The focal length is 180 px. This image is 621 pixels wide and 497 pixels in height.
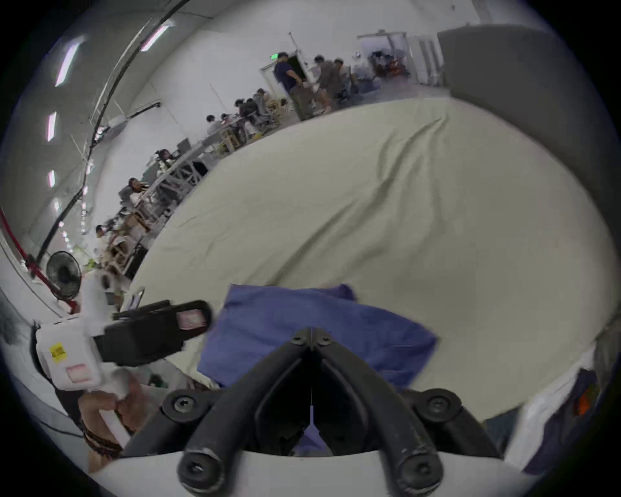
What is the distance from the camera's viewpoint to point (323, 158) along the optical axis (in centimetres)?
55.9

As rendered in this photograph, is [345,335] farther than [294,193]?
No

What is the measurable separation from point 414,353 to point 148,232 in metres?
4.754

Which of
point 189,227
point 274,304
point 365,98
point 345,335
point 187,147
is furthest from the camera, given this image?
point 365,98

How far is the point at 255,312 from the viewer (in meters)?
0.267

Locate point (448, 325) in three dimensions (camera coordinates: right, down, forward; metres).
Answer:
(0.165, 0.092, 0.167)

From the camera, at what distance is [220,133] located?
7.334 feet

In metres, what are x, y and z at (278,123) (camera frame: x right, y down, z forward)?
(-0.825, -3.258, 4.011)

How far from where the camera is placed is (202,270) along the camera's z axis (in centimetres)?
43.2

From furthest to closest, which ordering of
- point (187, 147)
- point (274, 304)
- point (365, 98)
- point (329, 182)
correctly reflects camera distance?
point (365, 98)
point (187, 147)
point (329, 182)
point (274, 304)

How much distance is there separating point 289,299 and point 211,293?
216 mm

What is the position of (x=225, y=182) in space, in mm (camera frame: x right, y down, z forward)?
(-440, -343, 851)

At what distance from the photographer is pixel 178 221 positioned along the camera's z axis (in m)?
0.833

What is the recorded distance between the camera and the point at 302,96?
2.851 m

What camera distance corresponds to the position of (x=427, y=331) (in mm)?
175

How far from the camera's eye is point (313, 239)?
1.121ft

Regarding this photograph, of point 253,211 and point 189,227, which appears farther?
point 189,227

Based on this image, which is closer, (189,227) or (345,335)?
(345,335)

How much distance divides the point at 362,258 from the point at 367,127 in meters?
0.654

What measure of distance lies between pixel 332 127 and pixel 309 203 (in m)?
0.616

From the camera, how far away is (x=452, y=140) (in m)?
0.379

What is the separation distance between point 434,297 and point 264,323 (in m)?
0.237

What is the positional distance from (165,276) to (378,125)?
3.312 feet
